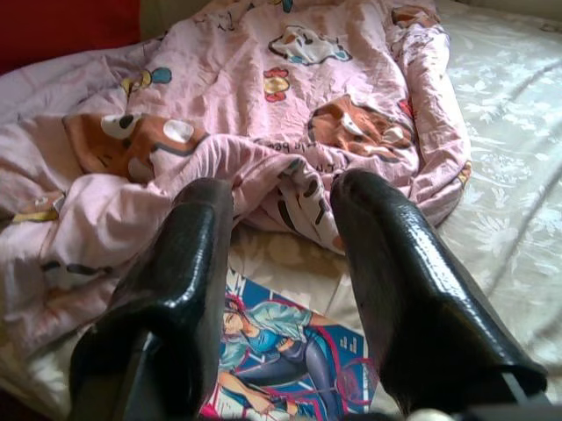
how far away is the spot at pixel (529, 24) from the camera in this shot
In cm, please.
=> About 109.5 centimetres
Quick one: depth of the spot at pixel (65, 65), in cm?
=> About 69.3 centimetres
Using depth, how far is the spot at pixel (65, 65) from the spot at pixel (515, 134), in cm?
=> About 92.4 centimetres
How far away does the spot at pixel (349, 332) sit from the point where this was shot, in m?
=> About 0.404 metres
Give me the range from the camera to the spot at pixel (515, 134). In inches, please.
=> About 28.1 inches
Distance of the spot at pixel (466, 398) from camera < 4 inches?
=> Yes
